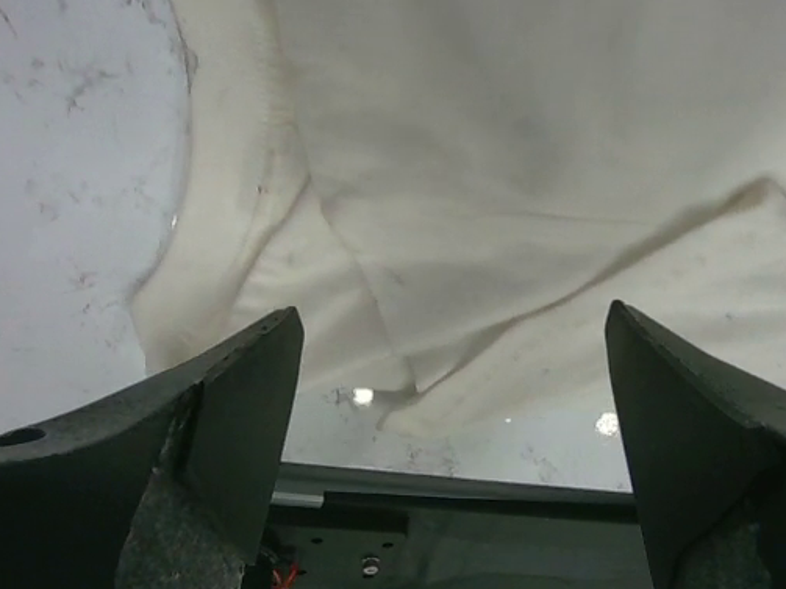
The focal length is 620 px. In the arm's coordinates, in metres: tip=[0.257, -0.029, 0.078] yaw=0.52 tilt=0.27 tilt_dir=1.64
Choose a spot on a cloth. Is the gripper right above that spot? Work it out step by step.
Cloth: at (502, 102)
Where the gripper would land: (428, 185)
Offset right in the image ≈ 0.023 m
Offset up in the image ≈ 0.030 m
Image right, in the arm's axes = (cos(yaw), sin(yaw)) = (cos(0.52), sin(0.52)) = (0.868, 0.497)
Image up, in the arm's axes = (-sin(yaw), cos(yaw)) = (-0.497, 0.868)
Move = offset right × image right + offset up × image up = 0.023 × (0.868, 0.497) + 0.030 × (-0.497, 0.868) = (0.005, 0.037) m
New position = tip + move = (0.257, -0.029) + (0.005, 0.037) = (0.262, 0.008) m
Length of the move = √(0.005² + 0.037²) = 0.037 m
Lined up (within 0.02 m)? 0.037 ≥ 0.02, so no
